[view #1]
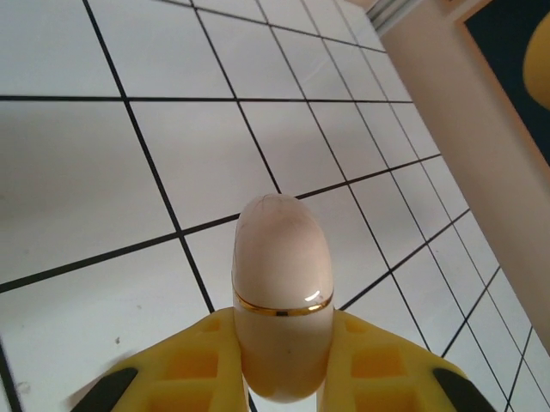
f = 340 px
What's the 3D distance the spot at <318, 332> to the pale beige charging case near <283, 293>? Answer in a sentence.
It's about 0.011 m.
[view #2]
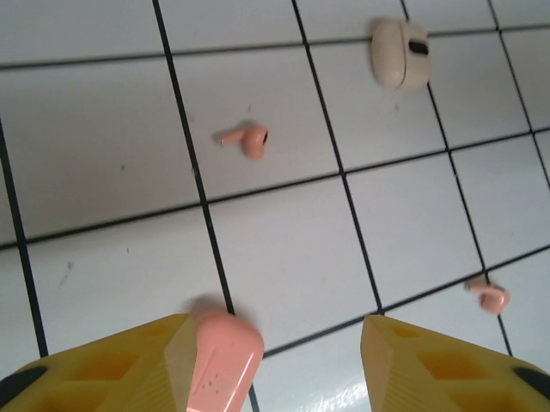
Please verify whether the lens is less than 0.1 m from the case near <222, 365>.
Nope.
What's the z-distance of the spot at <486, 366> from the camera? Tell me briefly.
0.064 m from the camera.
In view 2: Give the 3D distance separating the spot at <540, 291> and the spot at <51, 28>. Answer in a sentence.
It comes to 0.405 m.
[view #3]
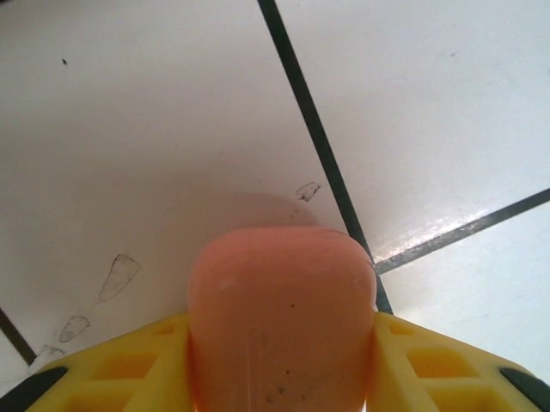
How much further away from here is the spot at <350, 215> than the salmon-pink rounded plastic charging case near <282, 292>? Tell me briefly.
0.024 m more distance.
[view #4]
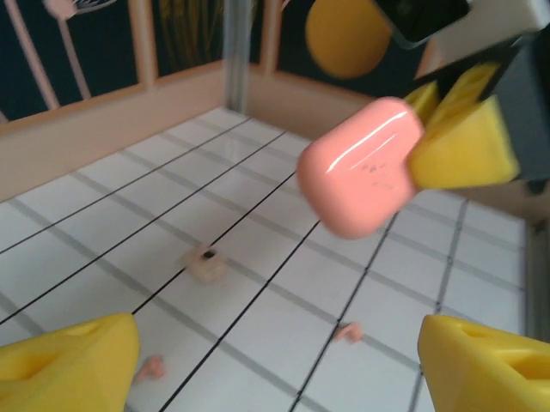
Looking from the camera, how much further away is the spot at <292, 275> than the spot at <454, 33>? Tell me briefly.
Estimated 0.273 m.
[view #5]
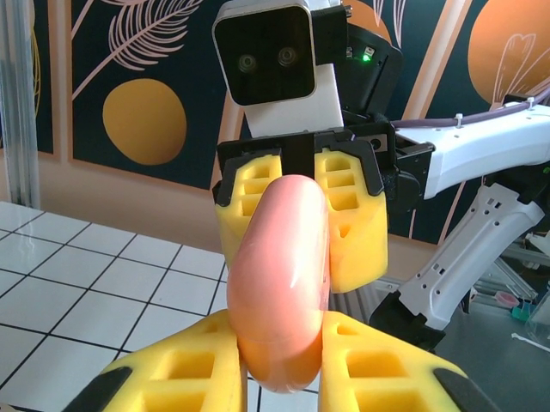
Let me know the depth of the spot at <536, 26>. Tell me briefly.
About 0.617 m from the camera.
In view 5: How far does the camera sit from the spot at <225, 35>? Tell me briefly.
Maybe 0.144 m.
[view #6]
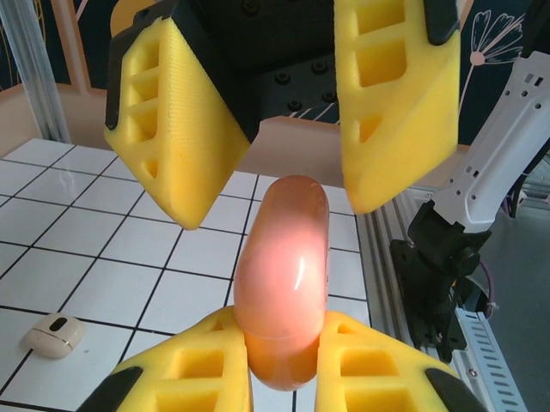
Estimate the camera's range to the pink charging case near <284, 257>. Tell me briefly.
Close to 0.073 m.
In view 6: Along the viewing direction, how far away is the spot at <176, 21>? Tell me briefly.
About 0.104 m from the camera.
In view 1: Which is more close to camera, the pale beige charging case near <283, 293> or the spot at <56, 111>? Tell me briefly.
The pale beige charging case near <283, 293>, I think.
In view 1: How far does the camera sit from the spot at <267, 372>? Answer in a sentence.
The depth is 0.069 m.
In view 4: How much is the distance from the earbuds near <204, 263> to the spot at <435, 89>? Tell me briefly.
Best guess: 0.328 m.
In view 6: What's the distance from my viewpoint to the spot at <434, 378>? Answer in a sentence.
Its depth is about 0.059 m.
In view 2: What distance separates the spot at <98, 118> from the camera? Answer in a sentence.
The depth is 0.202 m.
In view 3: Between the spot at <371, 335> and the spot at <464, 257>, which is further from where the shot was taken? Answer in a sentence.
I'd go with the spot at <464, 257>.
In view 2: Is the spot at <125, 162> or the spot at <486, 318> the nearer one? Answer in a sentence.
I'd say the spot at <125, 162>.
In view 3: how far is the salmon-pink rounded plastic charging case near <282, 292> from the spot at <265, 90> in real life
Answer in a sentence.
They're about 0.049 m apart.
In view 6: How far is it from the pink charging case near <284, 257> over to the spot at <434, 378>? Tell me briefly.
Looks like 0.035 m.
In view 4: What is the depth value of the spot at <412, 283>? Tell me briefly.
Roughly 0.465 m from the viewpoint.
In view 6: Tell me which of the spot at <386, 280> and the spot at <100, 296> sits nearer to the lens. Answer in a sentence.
The nearer one is the spot at <100, 296>.
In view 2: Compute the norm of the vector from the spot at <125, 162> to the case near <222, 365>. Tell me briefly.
About 0.129 m apart.
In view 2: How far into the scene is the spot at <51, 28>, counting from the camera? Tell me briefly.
Depth: 0.201 m.
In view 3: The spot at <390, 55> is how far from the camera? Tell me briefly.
About 0.085 m.
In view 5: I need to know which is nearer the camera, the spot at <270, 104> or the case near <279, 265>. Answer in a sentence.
The case near <279, 265> is the nearer one.
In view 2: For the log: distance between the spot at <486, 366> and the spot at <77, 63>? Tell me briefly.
Straight line: 0.241 m.
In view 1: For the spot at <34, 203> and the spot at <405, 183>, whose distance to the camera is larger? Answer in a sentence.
The more distant is the spot at <405, 183>.
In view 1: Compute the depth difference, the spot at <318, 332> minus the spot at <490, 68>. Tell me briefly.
Estimated -0.479 m.
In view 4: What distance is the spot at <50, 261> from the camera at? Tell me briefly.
0.427 m.
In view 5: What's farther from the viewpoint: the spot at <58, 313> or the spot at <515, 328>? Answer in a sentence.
The farther one is the spot at <515, 328>.
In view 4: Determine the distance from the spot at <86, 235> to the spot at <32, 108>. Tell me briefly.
Roughly 0.205 m in a straight line.
